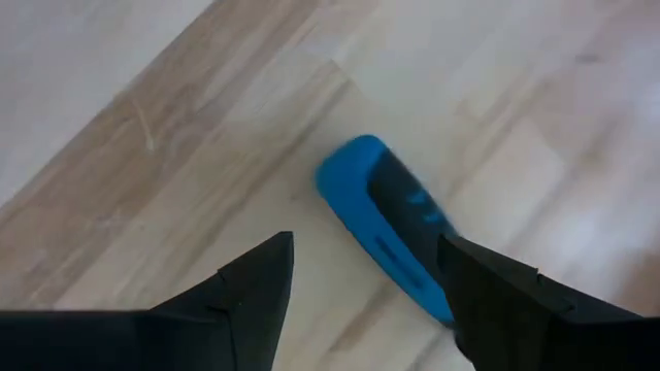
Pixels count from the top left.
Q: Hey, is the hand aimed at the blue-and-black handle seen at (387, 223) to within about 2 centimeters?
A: Yes.
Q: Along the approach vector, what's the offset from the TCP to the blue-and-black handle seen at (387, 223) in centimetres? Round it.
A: 1 centimeter.
